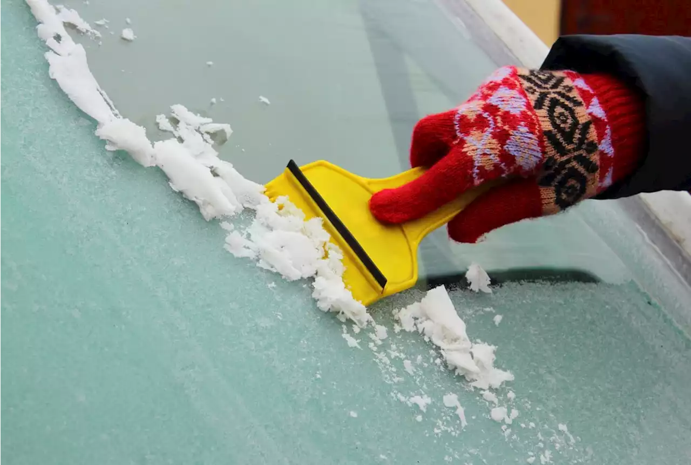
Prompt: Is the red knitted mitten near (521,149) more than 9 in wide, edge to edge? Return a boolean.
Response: false

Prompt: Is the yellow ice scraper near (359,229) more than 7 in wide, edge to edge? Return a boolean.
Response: false

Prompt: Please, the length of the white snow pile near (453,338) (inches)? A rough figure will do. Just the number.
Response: 3

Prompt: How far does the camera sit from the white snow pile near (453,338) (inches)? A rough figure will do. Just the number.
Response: 20

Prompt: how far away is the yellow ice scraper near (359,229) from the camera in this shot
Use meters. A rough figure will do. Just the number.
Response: 0.53

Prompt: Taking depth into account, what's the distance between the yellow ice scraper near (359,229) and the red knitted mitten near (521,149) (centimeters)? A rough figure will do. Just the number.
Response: 12

